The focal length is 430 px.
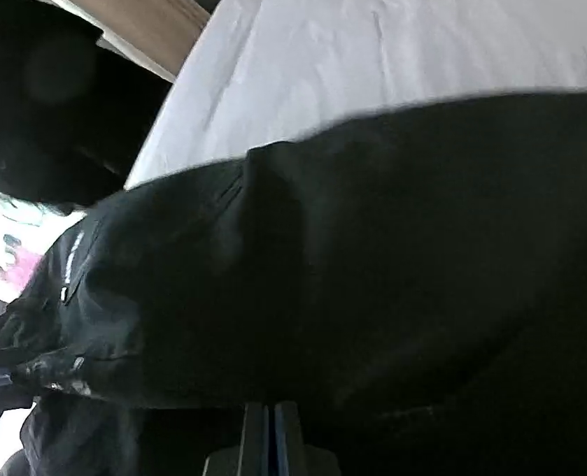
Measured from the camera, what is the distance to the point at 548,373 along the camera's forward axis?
4.45 inches

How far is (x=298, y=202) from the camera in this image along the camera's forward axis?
0.170m

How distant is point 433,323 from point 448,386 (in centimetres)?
2.0

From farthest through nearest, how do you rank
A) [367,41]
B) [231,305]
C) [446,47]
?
[367,41]
[446,47]
[231,305]

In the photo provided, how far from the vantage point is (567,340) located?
115mm

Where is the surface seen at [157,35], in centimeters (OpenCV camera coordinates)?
(-51.7, -82.8, 153.1)

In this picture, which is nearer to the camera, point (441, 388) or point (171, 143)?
point (441, 388)

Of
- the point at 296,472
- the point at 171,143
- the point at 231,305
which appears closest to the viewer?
the point at 296,472

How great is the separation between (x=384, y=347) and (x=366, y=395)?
0.053 ft

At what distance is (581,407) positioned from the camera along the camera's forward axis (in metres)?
0.105

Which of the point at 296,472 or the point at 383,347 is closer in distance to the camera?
the point at 296,472

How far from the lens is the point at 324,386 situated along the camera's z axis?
0.433 feet

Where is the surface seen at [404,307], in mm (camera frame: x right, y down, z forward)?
(36, 22, 137)

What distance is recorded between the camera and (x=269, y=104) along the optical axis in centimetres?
33.7

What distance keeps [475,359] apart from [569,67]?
160 mm

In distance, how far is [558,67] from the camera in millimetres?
178

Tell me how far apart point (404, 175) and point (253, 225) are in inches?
2.43

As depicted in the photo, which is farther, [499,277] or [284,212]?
[284,212]

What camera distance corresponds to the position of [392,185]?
163mm

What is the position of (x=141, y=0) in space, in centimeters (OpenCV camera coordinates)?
(-57.8, -98.3, 147.4)

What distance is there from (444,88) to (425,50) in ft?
0.157

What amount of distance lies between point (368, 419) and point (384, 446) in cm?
1.0

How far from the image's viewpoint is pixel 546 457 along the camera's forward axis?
10.4cm
